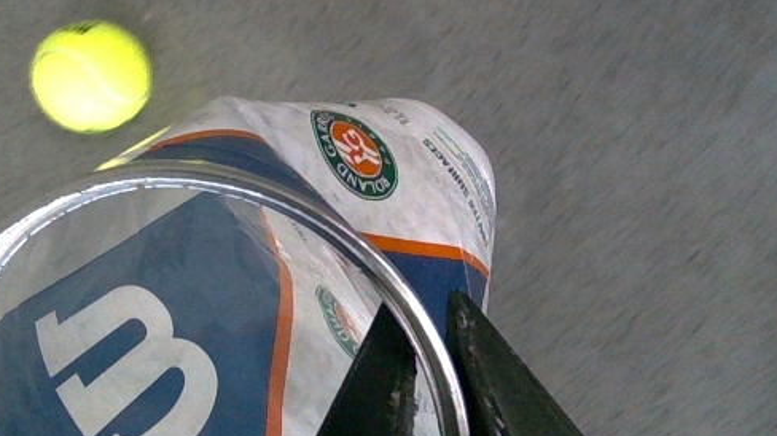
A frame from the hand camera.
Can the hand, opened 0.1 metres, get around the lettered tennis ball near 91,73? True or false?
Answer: True
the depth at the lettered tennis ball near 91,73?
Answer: Roughly 372 millimetres.
